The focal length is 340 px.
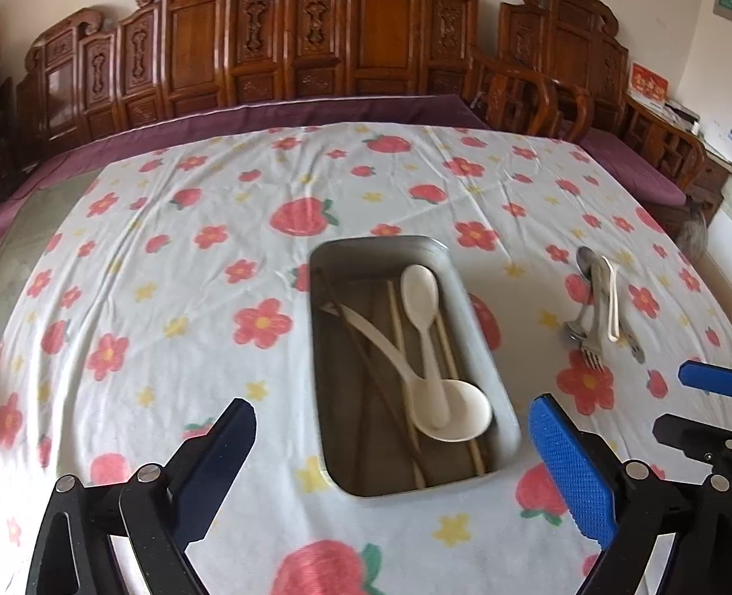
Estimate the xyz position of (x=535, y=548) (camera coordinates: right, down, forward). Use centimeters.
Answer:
(11.7, 18.0, 17.4)

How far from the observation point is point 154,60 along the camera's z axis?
2.898ft

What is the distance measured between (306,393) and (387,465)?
0.275 ft

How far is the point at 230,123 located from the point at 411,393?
101.5cm

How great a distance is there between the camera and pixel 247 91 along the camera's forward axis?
40.96 inches

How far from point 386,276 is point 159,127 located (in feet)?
3.761

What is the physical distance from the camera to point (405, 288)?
310 millimetres

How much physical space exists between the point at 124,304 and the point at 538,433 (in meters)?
0.389

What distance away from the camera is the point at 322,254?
293 millimetres

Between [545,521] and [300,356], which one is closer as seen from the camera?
[545,521]

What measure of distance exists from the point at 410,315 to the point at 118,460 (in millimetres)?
288

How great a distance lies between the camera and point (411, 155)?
0.526 m

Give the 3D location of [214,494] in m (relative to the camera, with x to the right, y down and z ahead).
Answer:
(-0.043, 0.053, 0.077)

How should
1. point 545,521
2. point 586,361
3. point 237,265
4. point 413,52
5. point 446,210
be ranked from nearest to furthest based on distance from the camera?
1. point 545,521
2. point 586,361
3. point 237,265
4. point 446,210
5. point 413,52

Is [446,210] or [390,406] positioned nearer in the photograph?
[390,406]

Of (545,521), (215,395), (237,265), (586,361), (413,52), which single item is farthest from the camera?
(413,52)

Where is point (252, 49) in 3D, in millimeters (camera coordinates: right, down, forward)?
(-426, -881, 944)

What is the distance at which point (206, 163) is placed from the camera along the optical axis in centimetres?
50.9

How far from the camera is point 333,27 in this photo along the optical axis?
0.933 m

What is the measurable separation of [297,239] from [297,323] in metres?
0.116

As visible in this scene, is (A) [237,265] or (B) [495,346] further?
(A) [237,265]

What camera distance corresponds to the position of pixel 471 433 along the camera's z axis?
8.50 inches

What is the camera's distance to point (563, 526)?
0.183 meters
